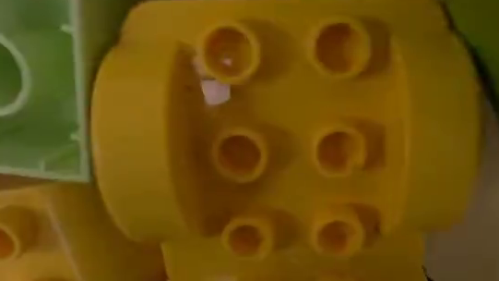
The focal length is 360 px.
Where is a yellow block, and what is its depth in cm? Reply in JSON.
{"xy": [283, 197], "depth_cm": 6.1}
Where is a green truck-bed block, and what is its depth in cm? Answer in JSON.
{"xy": [60, 17], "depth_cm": 5.3}
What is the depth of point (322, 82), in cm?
5.5
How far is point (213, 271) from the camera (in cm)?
6.8
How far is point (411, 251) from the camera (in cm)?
6.8
